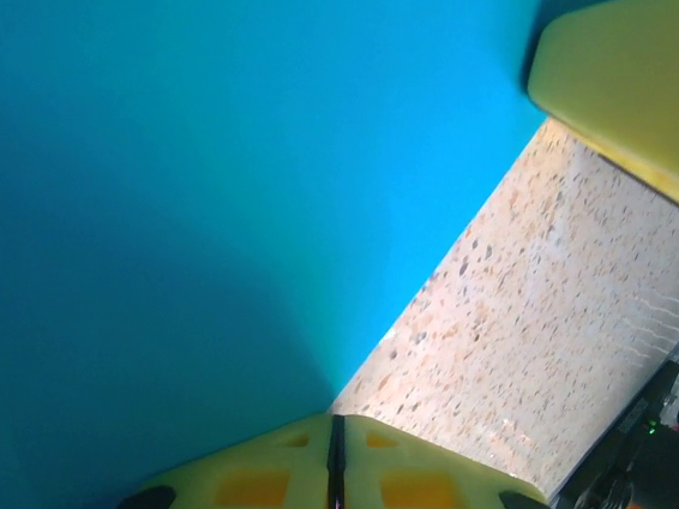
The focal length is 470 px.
Of the paper located at <209, 220> and the surface at <564, 265>, the more distant from the viewpoint is the surface at <564, 265>.
Relative to the camera, the surface at <640, 355> sits at a depth of 30 centimetres.
The camera depth at the surface at <367, 264> is 8 centimetres.
Comparing the surface at <281, 60> and the surface at <544, 270>, the smaller distance from the camera belongs to the surface at <281, 60>.
As the crow flies, the surface at <281, 60> to the paper located at <209, 220> is 2 centimetres.
Depth comparison of the surface at <125, 459> and the surface at <456, 171>: the farther is the surface at <456, 171>.
